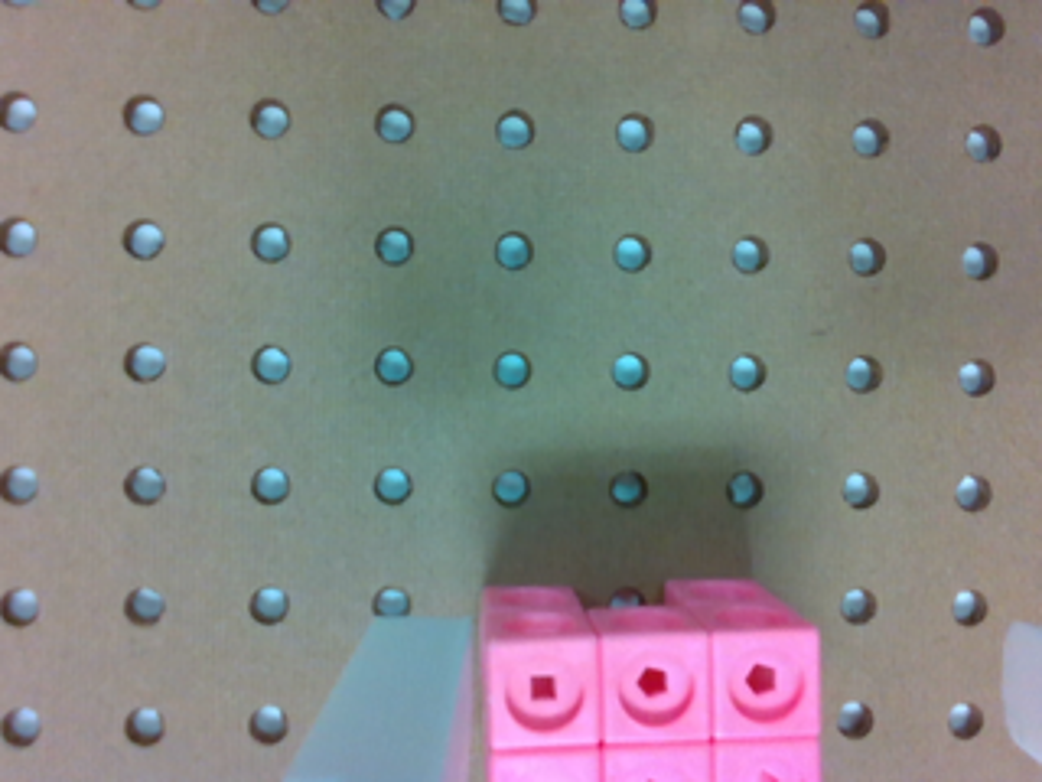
* **the pink block seen at <656, 698> width estimate:** 1.9 cm
* **depth at the pink block seen at <656, 698>:** 18.0 cm
